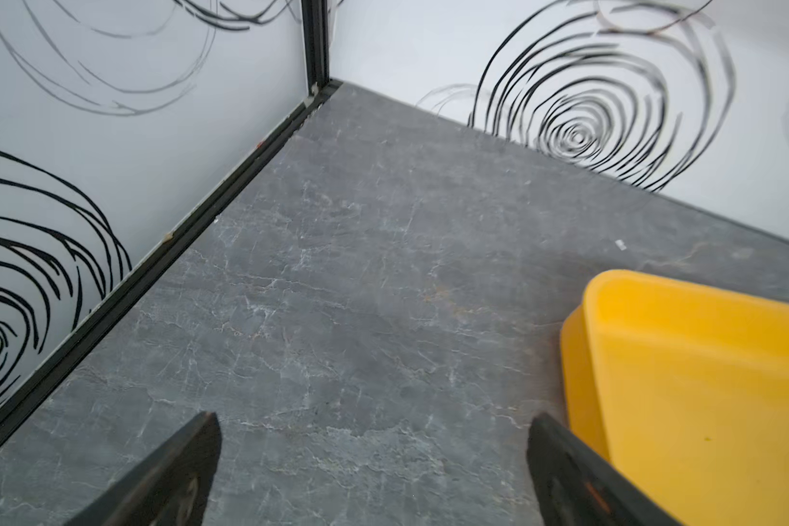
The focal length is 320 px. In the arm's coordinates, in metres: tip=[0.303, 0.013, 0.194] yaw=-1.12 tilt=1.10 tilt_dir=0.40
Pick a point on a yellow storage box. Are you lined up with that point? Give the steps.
Yellow storage box: pixel (702, 372)
Going straight down, the gripper lands at: (348, 466)
Offset right in the image ≈ 0.340 m
Offset up in the image ≈ 0.073 m
Image right, in the arm's axes = (cos(yaw), sin(yaw)) = (cos(-1.12), sin(-1.12)) = (0.436, -0.900)
Image up, in the arm's axes = (-sin(yaw), cos(yaw)) = (0.900, 0.436)
Move = offset right * image right + offset up * image up = 0.340 * (0.436, -0.900) + 0.073 * (0.900, 0.436) = (0.214, -0.274) m
Target = tip + move = (0.303, 0.013) + (0.214, -0.274) = (0.517, -0.261) m
Length of the move = sqrt(0.214^2 + (-0.274)^2) = 0.348 m
Lined up (within 0.02 m)? 0.348 >= 0.02, so no
